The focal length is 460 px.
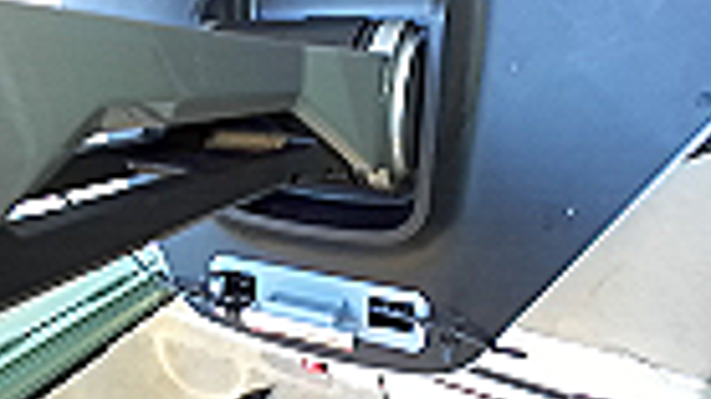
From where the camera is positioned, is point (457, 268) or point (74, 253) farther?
point (457, 268)

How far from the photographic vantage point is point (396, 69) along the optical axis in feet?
0.958

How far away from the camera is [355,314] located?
418 millimetres

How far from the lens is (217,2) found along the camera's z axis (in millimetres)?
418

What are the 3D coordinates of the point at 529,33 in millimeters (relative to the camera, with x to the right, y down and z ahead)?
(126, -121, 333)

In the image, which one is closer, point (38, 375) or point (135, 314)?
point (38, 375)

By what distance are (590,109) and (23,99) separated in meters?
0.331

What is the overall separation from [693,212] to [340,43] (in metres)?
0.498

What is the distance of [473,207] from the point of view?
1.180ft

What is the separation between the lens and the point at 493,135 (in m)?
0.347

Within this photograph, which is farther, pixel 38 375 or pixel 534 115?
pixel 38 375

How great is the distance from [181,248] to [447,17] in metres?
0.356

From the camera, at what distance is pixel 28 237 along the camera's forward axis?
0.121 metres

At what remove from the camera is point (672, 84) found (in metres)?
0.308

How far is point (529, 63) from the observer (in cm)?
33.4

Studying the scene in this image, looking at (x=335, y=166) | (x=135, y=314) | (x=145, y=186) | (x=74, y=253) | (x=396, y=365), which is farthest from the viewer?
(x=135, y=314)

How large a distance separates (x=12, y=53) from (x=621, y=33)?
34.5 cm

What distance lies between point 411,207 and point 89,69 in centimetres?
27.5

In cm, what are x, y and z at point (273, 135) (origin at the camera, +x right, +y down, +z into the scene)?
(-4.5, -3.5, 25.4)

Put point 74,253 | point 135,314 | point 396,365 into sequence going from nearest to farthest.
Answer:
1. point 74,253
2. point 396,365
3. point 135,314

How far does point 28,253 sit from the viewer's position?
12.1cm

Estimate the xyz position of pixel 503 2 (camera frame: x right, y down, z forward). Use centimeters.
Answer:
(10.9, -14.5, 33.6)

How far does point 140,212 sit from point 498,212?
0.270 m
